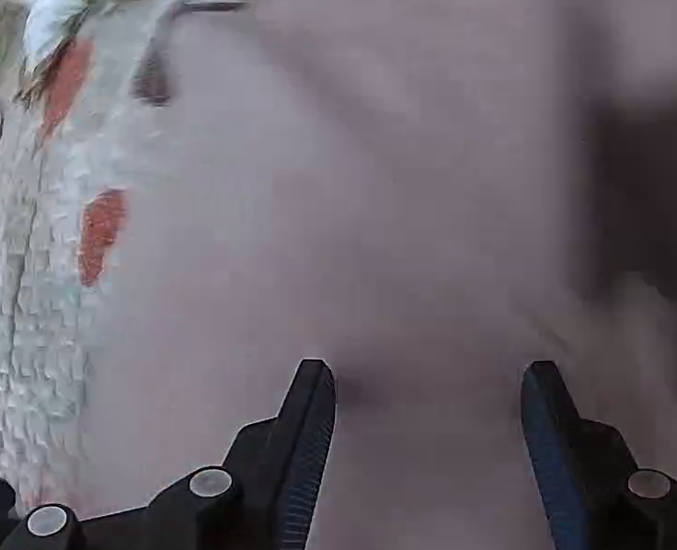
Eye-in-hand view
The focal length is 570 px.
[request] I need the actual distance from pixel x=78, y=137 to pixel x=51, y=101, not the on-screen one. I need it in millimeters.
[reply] 88
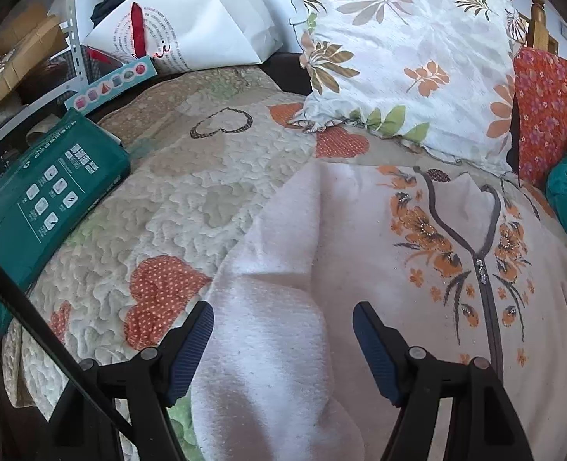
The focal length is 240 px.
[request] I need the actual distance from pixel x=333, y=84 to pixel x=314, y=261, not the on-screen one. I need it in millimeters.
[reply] 312
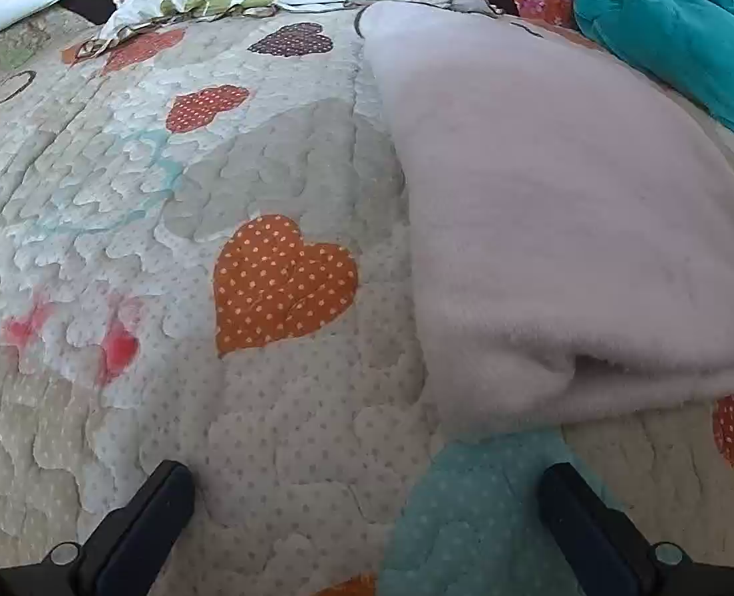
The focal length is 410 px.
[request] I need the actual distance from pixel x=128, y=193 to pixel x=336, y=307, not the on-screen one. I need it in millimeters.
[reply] 133
